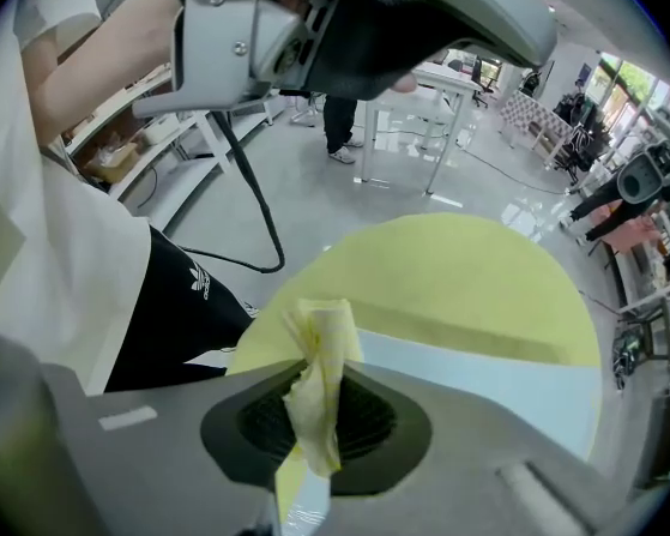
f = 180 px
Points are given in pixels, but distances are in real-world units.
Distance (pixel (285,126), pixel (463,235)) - 2.454 meters
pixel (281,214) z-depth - 1.194 meters
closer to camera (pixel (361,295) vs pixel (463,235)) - pixel (361,295)
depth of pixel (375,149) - 1.499 meters
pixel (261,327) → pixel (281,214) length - 1.153 meters
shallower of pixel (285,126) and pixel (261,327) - pixel (261,327)
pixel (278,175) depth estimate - 1.388 meters
